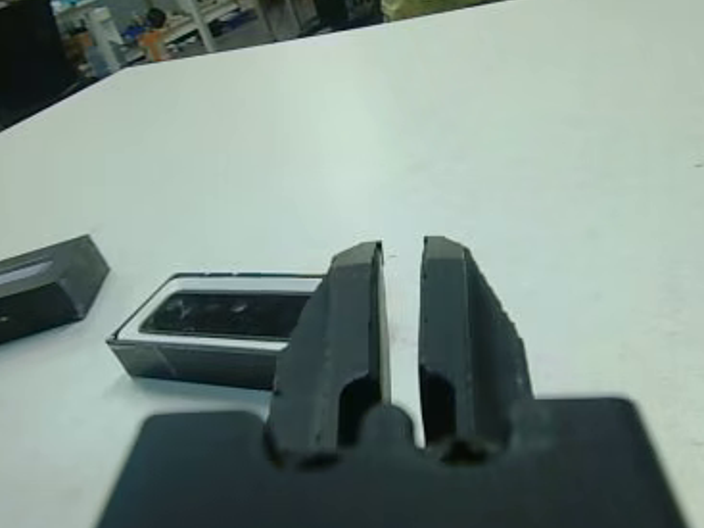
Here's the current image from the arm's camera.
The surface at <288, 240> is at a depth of 32.0 centimetres.
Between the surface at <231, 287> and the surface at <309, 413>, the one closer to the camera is the surface at <309, 413>.
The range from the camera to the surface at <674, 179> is 25.7 centimetres.
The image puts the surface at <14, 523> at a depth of 20.7 centimetres.
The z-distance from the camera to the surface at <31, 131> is 75.3 centimetres.
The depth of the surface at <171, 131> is 57.2 centimetres.
